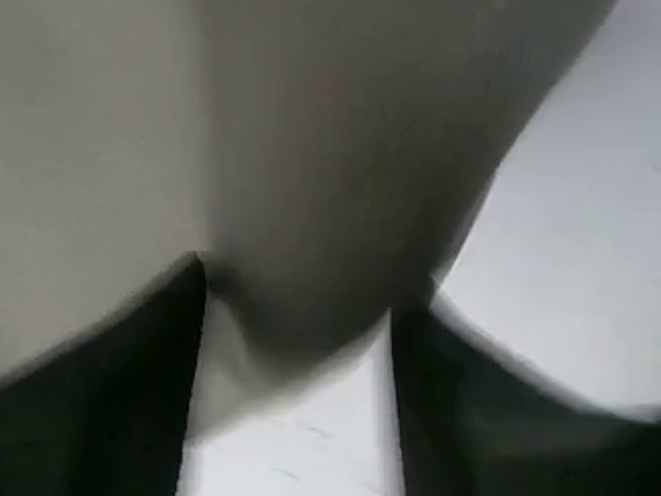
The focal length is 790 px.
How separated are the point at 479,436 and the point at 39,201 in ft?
0.62

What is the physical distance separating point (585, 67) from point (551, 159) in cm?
2.6

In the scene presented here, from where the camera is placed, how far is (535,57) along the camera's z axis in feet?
0.56

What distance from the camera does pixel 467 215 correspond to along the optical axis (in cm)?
20.4

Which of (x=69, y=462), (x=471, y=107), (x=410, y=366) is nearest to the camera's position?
(x=69, y=462)

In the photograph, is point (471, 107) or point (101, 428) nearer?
point (101, 428)

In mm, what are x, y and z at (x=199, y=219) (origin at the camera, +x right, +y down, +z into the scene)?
(-35, -8, 215)

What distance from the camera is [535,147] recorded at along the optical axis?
18.9 cm

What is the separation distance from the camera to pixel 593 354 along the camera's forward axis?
0.23 meters

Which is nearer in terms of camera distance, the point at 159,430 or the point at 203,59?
the point at 159,430

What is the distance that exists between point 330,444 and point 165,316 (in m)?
0.19

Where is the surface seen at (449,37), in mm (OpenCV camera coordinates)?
(26, -46, 168)

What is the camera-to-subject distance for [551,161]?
0.625 feet

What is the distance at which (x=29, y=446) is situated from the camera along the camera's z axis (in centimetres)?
6.5

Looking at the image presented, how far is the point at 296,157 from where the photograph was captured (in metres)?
0.19

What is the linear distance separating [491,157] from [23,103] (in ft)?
0.40

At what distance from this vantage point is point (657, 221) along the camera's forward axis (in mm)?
196

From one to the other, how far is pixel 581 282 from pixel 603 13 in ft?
0.26

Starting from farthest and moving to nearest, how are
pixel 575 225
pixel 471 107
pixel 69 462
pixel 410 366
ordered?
pixel 575 225 → pixel 471 107 → pixel 410 366 → pixel 69 462

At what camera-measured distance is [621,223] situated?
0.20 meters

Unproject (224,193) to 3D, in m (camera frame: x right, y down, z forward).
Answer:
(-0.028, -0.014, 0.206)

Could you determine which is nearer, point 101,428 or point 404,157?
point 101,428

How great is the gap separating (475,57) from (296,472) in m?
0.19
